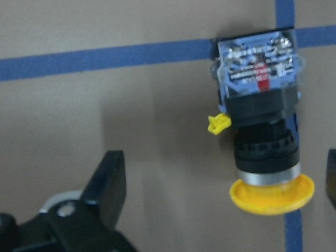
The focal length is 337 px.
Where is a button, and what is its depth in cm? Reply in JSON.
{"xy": [260, 115], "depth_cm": 14.3}
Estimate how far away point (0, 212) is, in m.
0.165
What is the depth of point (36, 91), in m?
0.158
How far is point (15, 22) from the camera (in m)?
0.152
